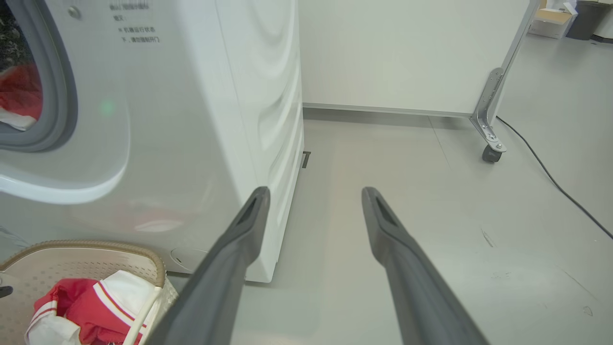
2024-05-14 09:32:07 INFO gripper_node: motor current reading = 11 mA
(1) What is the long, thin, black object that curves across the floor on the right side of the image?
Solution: It is a black cable lying on the floor.
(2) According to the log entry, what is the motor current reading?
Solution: 11 mA
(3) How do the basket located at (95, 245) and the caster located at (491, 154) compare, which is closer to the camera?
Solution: The basket, it seems.
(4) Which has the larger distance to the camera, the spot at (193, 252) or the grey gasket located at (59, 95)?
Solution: That's the spot at (193, 252).
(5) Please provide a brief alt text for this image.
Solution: Gripper facing a white laundry machine and basket
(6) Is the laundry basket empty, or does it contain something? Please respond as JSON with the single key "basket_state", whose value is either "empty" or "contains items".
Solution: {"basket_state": "contains items"}
